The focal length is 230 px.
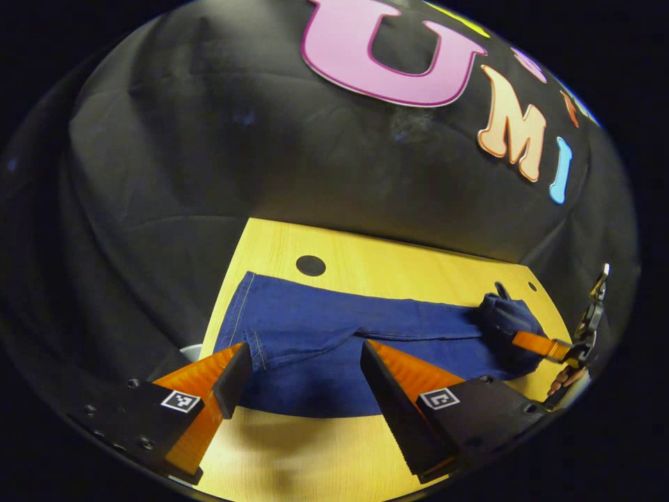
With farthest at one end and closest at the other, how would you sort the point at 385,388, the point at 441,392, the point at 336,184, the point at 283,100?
the point at 336,184 > the point at 283,100 > the point at 385,388 > the point at 441,392

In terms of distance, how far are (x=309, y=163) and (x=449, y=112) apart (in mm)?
250

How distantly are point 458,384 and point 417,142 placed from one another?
1.122ft

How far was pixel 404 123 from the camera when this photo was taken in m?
0.27

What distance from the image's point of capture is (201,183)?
0.29m

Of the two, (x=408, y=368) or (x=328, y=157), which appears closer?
(x=408, y=368)

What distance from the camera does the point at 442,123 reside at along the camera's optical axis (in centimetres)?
26.4

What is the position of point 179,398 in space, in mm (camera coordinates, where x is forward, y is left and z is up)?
(53, 58, -67)

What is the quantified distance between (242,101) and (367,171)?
218 mm

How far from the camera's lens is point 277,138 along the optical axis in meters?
0.27

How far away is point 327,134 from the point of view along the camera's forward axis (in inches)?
10.80

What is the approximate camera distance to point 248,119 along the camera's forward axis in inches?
9.13

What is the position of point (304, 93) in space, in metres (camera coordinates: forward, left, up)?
(0.221, 0.029, 0.235)

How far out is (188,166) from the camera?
259 mm

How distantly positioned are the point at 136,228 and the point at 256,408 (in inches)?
16.23

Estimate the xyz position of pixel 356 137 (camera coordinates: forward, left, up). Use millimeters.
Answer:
(282, -37, 185)

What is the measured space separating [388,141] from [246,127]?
20.4 centimetres

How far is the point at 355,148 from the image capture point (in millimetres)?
296

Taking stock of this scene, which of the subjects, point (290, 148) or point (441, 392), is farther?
point (290, 148)

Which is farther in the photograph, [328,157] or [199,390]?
[328,157]

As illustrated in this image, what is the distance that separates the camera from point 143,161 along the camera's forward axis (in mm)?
222

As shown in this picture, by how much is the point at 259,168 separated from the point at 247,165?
0.064ft

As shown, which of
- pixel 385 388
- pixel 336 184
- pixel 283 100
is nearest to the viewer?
pixel 385 388
